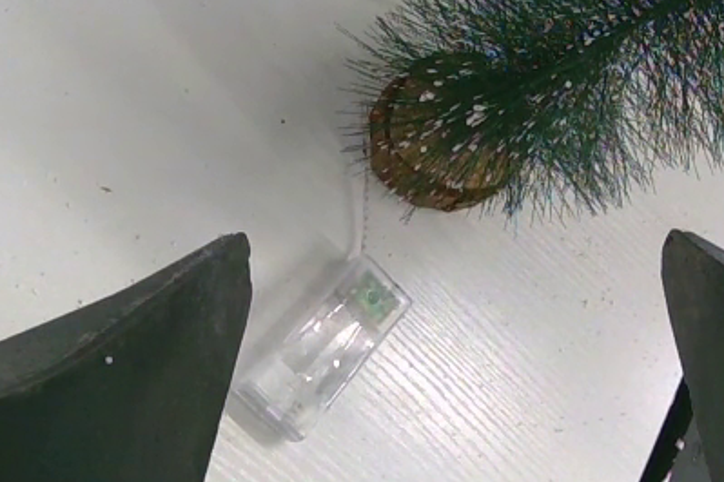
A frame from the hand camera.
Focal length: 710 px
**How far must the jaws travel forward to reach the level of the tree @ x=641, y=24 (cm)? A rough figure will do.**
~10 cm.

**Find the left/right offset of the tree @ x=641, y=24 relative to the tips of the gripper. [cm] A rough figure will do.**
6 cm right.

